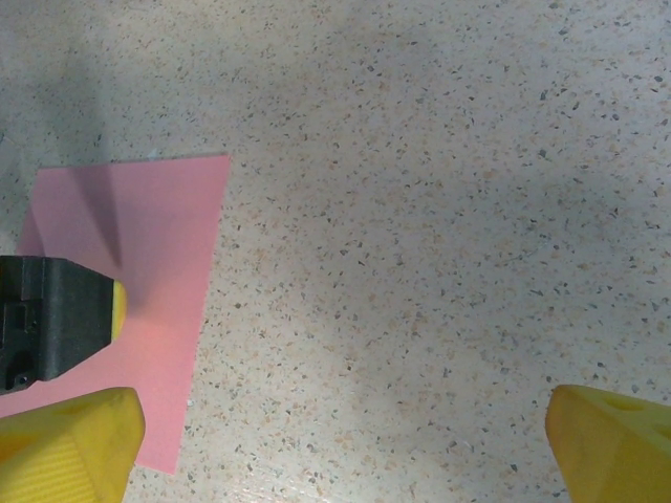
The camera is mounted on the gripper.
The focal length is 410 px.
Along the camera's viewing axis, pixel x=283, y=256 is 23.8 cm out.
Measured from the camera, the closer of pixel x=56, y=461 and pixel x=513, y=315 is pixel x=56, y=461.
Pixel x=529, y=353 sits 18.2 cm from the camera.
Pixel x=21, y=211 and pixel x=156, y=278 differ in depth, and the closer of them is pixel x=156, y=278.
